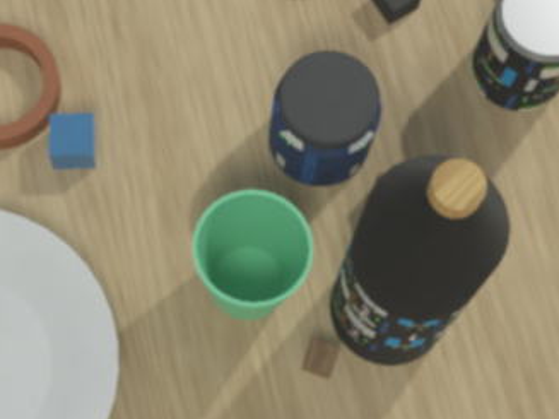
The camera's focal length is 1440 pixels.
How much distance separates the camera from the surface at (4, 359)? (in cm) A rough figure will do.
Roughly 108 cm
Estimate depth: the surface at (229, 122). (in cm) A rough figure will do.
Roughly 115 cm
i need the depth for the surface at (535, 74)
(in cm) A rough figure will do.
Roughly 108 cm
I want to know how far the surface at (229, 122) is from the surface at (4, 359). (in cm) A rough figure will do.
Roughly 26 cm
